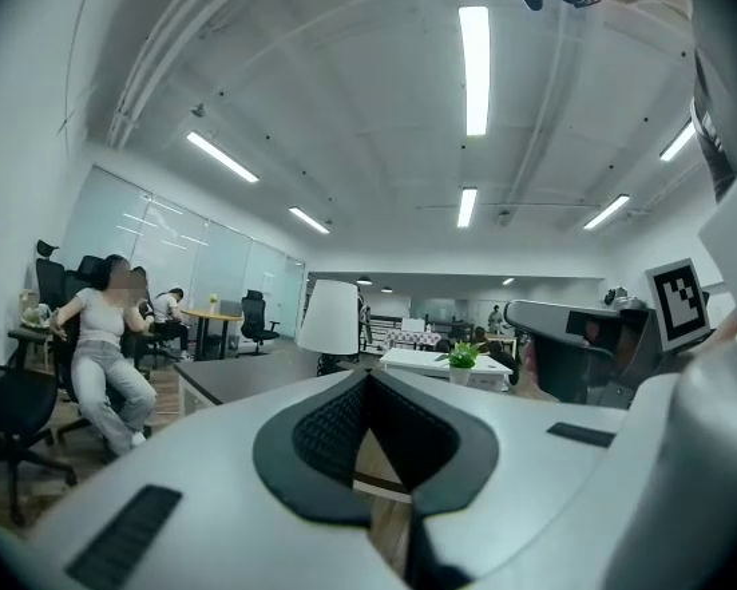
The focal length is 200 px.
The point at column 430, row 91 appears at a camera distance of one hundred sixty-three centimetres.
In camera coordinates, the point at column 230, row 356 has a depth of three hundred seven centimetres.
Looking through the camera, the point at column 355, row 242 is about five hundred twenty-three centimetres away.
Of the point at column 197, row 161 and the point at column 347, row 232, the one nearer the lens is the point at column 197, row 161.
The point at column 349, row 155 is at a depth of two hundred ninety-one centimetres.
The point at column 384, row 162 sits three hundred one centimetres from the camera.
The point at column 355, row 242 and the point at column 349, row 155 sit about two hundred fifty centimetres from each other.
